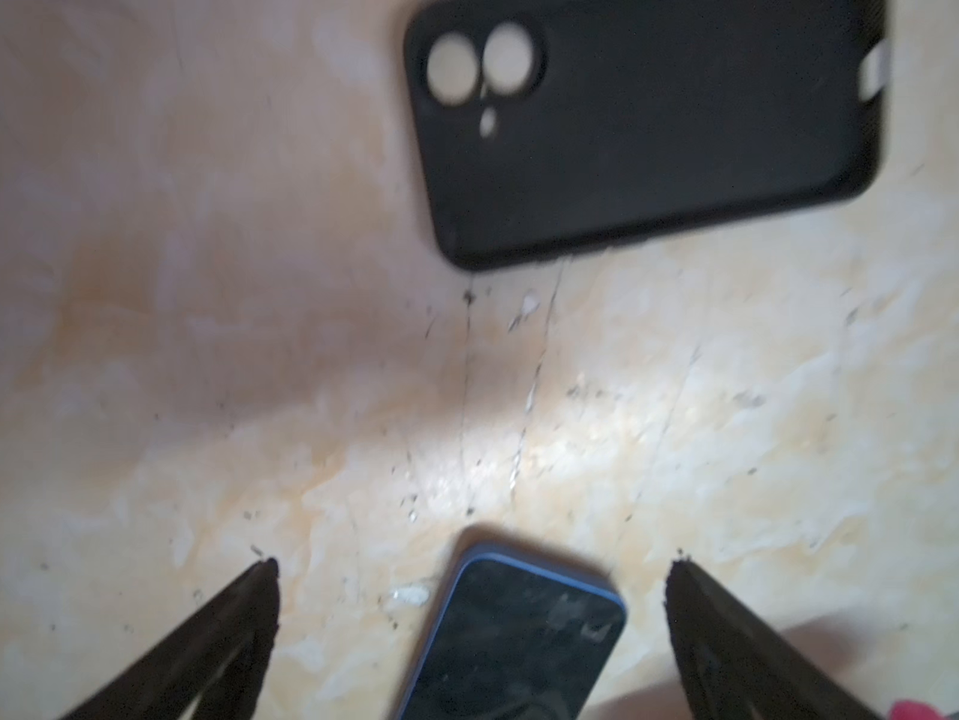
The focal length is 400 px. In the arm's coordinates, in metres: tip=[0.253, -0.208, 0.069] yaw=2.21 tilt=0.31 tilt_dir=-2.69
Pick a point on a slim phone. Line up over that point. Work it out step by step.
Slim phone: at (530, 618)
Spot straight below the gripper: (457, 469)
Error right in the image ≈ 0.027 m
Error up in the image ≈ -0.055 m
Image right, in the arm's axes = (cos(yaw), sin(yaw)) = (cos(2.21), sin(2.21)) = (-0.597, 0.803)
Image up, in the arm's axes = (-sin(yaw), cos(yaw)) = (-0.803, -0.597)
Move = error right * image right + error up * image up = 0.027 * (-0.597, 0.803) + (-0.055) * (-0.803, -0.597) = (0.028, 0.055) m
New position = tip + move = (0.253, -0.208) + (0.028, 0.055) = (0.281, -0.153) m
Length of the move = sqrt(0.028^2 + 0.055^2) = 0.062 m
Lined up already (within 0.02 m)? 0.062 >= 0.02, so no
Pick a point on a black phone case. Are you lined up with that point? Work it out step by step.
Black phone case: at (690, 113)
Spot straight below the gripper: (457, 469)
Error right in the image ≈ 0.077 m
Error up in the image ≈ 0.117 m
Image right, in the arm's axes = (cos(yaw), sin(yaw)) = (cos(2.21), sin(2.21)) = (-0.597, 0.803)
Image up, in the arm's axes = (-sin(yaw), cos(yaw)) = (-0.803, -0.597)
Move = error right * image right + error up * image up = 0.077 * (-0.597, 0.803) + 0.117 * (-0.803, -0.597) = (-0.140, -0.008) m
New position = tip + move = (0.253, -0.208) + (-0.140, -0.008) = (0.113, -0.216) m
Length of the move = sqrt((-0.140)^2 + (-0.008)^2) = 0.140 m
Lined up (within 0.02 m)? 0.140 >= 0.02, so no
